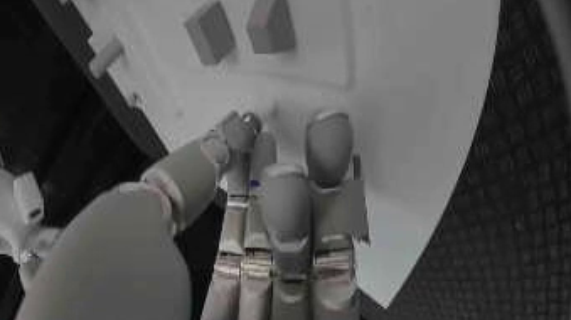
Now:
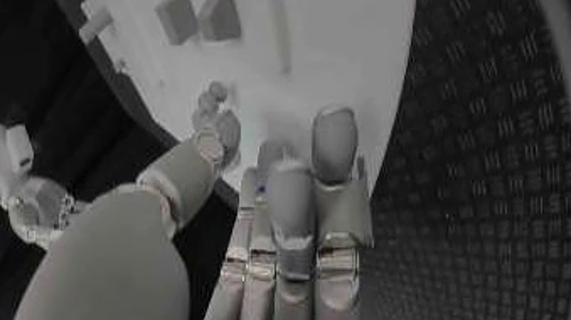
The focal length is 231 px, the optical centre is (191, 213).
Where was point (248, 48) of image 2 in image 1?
[303, 59]
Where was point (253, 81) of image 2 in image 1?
[302, 100]
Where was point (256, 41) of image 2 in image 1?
[313, 51]
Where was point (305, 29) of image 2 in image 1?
[375, 33]
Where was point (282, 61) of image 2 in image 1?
[345, 73]
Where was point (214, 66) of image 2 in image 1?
[251, 87]
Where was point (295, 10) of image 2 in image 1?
[363, 11]
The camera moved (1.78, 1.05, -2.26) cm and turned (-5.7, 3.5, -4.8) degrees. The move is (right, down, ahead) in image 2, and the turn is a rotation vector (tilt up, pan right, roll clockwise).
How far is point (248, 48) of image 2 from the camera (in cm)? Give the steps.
In image 1: (303, 59)
Lens distortion: too large to triangulate
Depth: about 10.5 cm
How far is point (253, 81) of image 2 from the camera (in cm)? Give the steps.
In image 1: (302, 100)
Lens distortion: too large to triangulate
Depth: about 12.7 cm
